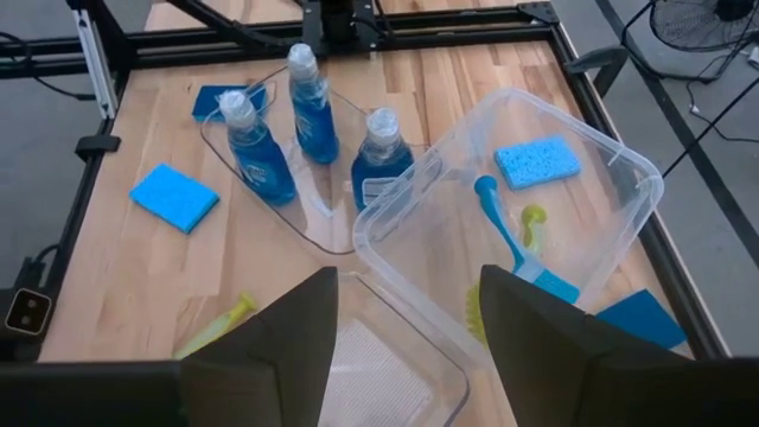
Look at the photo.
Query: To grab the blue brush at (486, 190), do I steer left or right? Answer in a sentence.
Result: In the photo, the blue brush at (486, 190) is found to the right of the gripper.
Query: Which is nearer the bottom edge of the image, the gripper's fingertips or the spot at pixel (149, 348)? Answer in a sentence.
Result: The spot at pixel (149, 348) is closer to the bottom edge than the gripper's fingertips.
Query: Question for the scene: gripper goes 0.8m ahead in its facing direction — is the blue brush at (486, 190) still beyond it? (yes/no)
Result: no
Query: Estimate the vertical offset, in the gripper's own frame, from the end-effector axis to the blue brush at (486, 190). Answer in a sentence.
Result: The up/down offset of the blue brush at (486, 190) from the tool axis, in the gripper's own frame, is 0.079m down.
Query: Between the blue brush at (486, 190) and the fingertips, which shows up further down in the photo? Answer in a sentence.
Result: In the photo, the fingertips appear further down.
